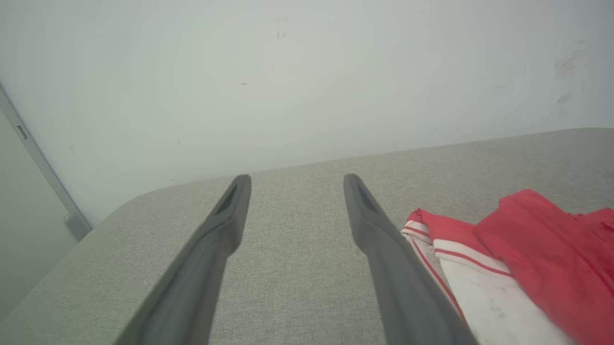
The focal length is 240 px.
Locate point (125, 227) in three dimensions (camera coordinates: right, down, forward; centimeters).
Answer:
(-30.4, 10.5, 38.0)

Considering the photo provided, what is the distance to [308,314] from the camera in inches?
8.21

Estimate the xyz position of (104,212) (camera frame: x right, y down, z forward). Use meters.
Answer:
(-0.654, 0.153, 0.728)

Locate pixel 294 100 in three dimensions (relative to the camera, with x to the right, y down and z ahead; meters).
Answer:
(-0.032, -0.163, 0.591)

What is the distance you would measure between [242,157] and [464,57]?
2.062 ft

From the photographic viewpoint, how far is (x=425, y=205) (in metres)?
0.31

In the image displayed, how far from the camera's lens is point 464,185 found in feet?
1.10

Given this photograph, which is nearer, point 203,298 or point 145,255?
point 203,298

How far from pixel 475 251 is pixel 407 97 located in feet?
1.57

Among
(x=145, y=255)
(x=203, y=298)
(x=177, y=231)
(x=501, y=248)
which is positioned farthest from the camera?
(x=177, y=231)

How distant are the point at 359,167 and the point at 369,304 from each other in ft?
0.87

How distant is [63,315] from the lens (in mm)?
239

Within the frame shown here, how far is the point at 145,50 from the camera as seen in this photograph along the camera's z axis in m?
0.53

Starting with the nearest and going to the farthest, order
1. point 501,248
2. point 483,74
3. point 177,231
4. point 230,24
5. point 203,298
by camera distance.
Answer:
point 203,298, point 501,248, point 177,231, point 230,24, point 483,74

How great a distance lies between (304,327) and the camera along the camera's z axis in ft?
0.66

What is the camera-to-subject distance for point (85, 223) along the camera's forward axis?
0.74 m

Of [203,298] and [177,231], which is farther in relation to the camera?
[177,231]

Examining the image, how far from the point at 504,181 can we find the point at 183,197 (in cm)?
53.3

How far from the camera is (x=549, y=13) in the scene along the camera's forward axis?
52.3 centimetres

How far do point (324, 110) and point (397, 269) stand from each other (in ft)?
1.86

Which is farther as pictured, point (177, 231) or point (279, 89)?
point (279, 89)

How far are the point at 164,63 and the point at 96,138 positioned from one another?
30.1cm

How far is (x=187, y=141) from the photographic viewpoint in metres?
0.63
